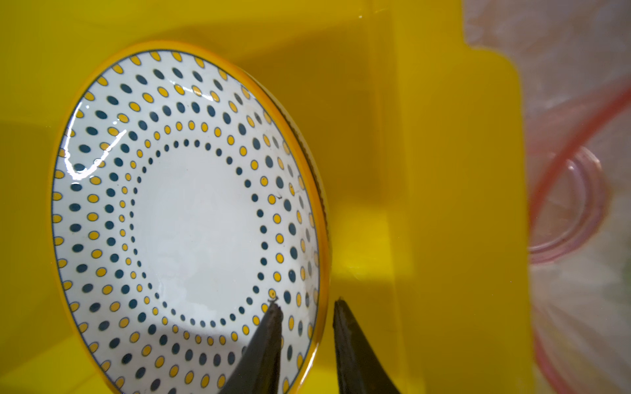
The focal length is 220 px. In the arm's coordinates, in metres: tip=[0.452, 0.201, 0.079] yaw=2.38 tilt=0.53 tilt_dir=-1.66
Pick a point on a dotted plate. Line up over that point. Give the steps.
Dotted plate: at (185, 234)
Spot straight below the gripper: (307, 307)
Offset right in the image: about -0.099 m
Offset up in the image: about 0.016 m
Image right, in the arm's axes = (cos(yaw), sin(yaw)) = (cos(2.38), sin(2.38)) = (-0.724, 0.690)
Image up, in the arm's axes = (-sin(yaw), cos(yaw)) = (-0.690, -0.724)
Move = offset right * image right + offset up * image up = -0.099 * (-0.724, 0.690) + 0.016 * (-0.690, -0.724) = (0.061, -0.080) m
Target = tip + move = (0.452, 0.201) + (0.061, -0.080) = (0.513, 0.121) m
Distance to move = sqrt(0.061^2 + (-0.080)^2) = 0.101 m
Lined up before the move (within 0.02 m)? 0.101 >= 0.02, so no
